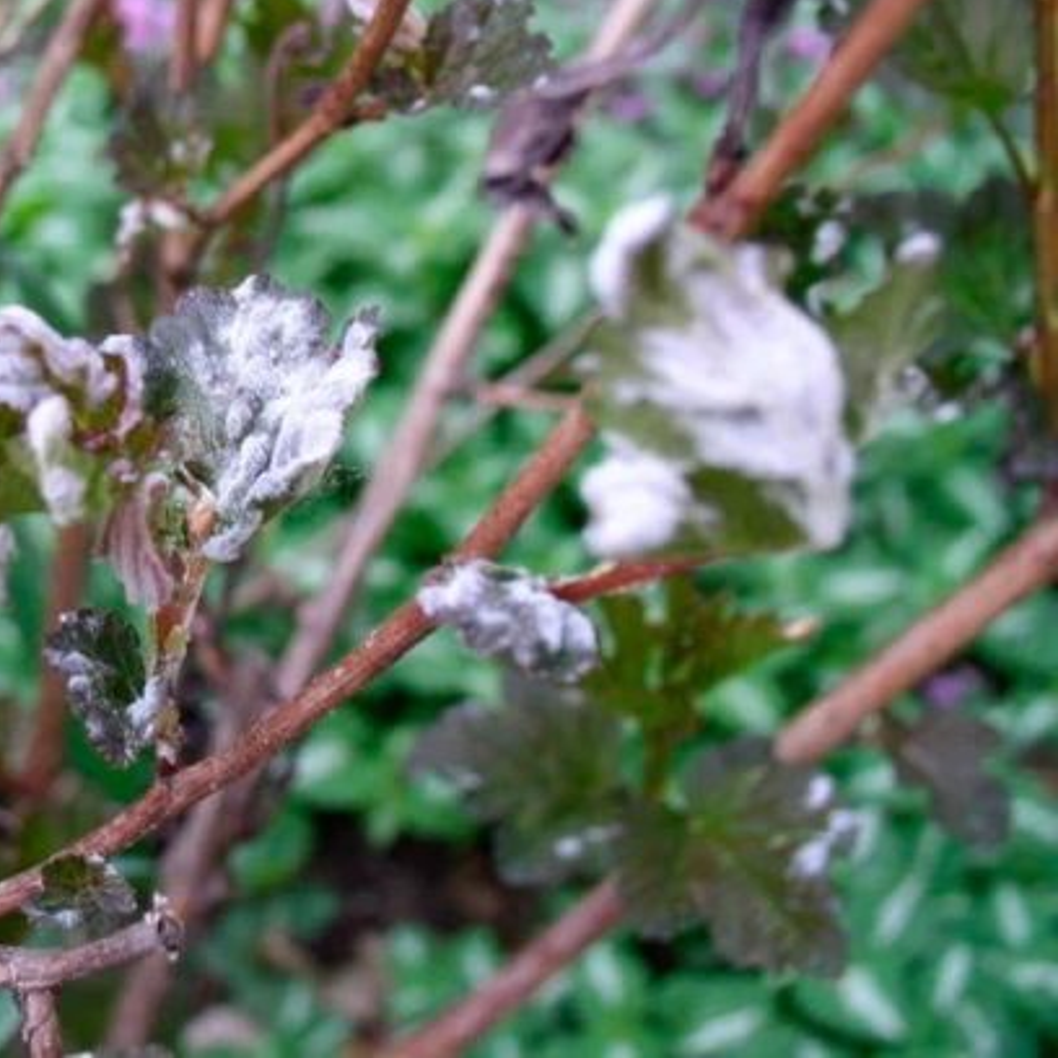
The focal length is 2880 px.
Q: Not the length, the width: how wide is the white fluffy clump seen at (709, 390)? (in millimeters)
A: Probably around 24mm.
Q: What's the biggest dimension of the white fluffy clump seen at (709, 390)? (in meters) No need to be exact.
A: I'd guess 0.04m.
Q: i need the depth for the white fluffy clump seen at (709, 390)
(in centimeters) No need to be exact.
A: Its depth is about 29cm.
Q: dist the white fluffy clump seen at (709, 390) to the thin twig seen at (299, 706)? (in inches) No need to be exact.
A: 3in or so.
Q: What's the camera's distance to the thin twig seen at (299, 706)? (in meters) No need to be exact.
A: The camera is 0.36m from the thin twig seen at (299, 706).
